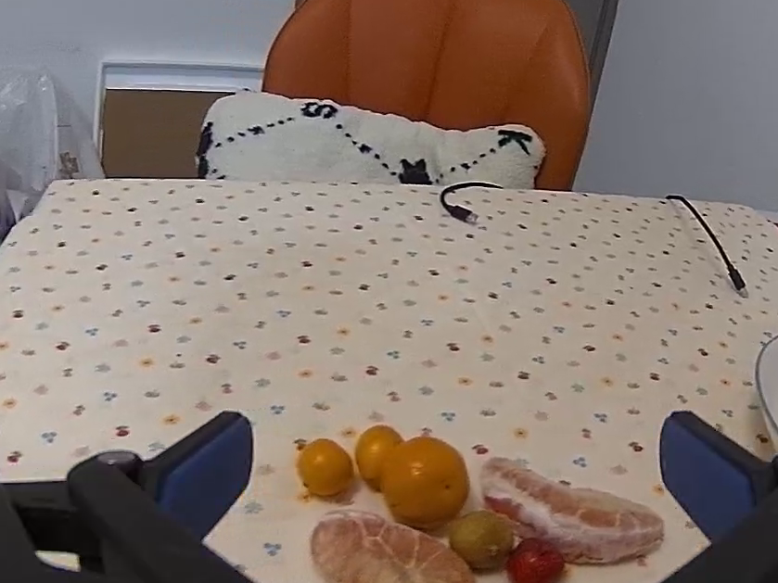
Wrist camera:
direction to move the peeled pomelo segment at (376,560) to reach the small red fruit at (537,563), left or right: right
Shifting the peeled pomelo segment at (376,560) onto where the orange at (423,476) is means going, along the camera's axes, 0.7 in right, 1.1 in up and 1.0 in forward.
